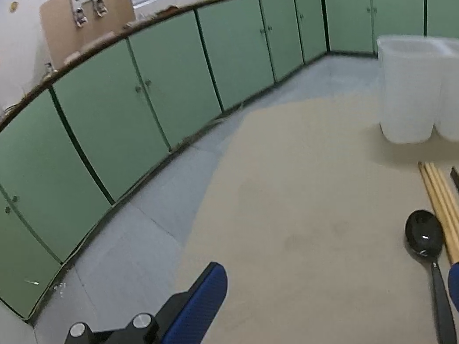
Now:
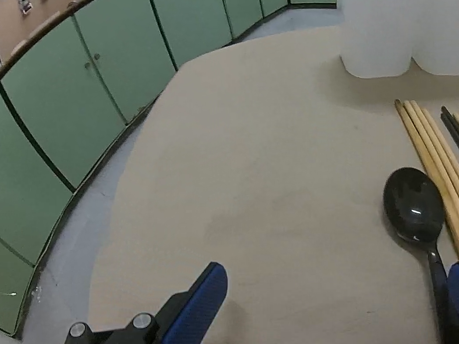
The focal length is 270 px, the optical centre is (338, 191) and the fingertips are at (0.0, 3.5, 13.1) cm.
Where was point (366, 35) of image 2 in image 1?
[401, 113]
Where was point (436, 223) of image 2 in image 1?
[438, 245]
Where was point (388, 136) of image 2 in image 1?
[410, 188]
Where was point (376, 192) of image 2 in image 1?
[399, 226]
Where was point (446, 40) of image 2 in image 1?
out of view
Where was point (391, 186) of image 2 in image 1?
[410, 221]
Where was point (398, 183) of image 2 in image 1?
[415, 219]
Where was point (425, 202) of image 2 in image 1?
[431, 231]
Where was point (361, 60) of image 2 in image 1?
[395, 129]
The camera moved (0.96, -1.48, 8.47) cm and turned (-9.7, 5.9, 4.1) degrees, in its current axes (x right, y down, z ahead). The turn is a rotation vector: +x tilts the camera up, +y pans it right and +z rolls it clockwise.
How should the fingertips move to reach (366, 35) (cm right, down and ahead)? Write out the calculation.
Same point in image 1: (401, 113)
Lens distortion: too large to triangulate
Estimated depth ≈ 19.9 cm
Right of the camera ≈ 2.4 cm
Down from the camera ≈ -13.1 cm
Offset = (right, down, depth) - fingertips = (2.4, -13.1, 19.9) - (0.0, 3.5, 13.1) = (2.4, -16.6, 6.8) cm
Is that point where the fingertips would close? no
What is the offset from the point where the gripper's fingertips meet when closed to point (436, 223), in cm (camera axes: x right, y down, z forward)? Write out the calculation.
Same point in image 1: (438, 245)
Lens distortion: small
Without the rotation = (438, 245) rotated by (9.7, -5.9, -4.1) degrees = (408, 192)
Parallax in y = 192 - 223 = -31 px
Pixels from centre = 192 - 191 = 1 px
Depth = (focal length × move down - pixels from centre × move ahead) / parallax = (270 × (-1.48) - 1 × 8.47) / (-31) = (-399.6 - 8.47) / (-31) = -408.07 / (-31) = 13.2 cm
Right of the camera ≈ 5.1 cm
Down from the camera ≈ 1.7 cm
Offset = (right, down, depth) - fingertips = (5.1, 1.7, 13.2) - (0.0, 3.5, 13.1) = (5.1, -1.8, 0.1) cm
Is that point where the fingertips would close? no
